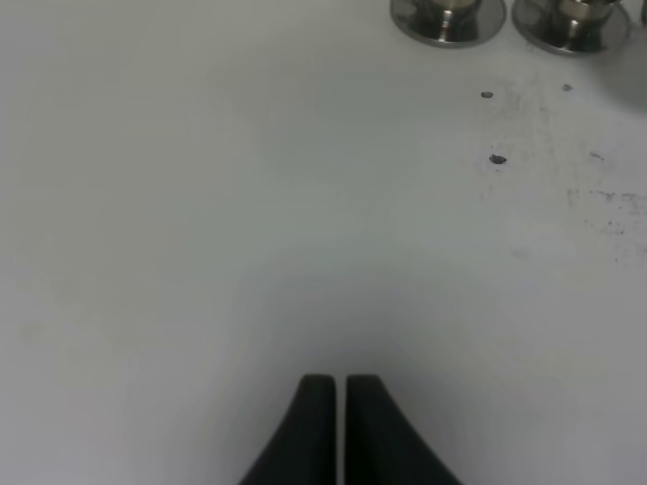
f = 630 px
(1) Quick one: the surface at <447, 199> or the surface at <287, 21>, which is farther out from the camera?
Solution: surface at <287, 21>
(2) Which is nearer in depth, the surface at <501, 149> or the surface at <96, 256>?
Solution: surface at <96, 256>
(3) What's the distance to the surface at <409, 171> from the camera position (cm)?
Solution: 40
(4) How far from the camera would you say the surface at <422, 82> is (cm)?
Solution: 45
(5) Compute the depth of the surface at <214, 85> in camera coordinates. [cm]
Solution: 44
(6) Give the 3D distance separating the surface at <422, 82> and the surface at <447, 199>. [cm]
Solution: 11
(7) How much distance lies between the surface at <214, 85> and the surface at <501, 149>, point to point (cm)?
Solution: 20
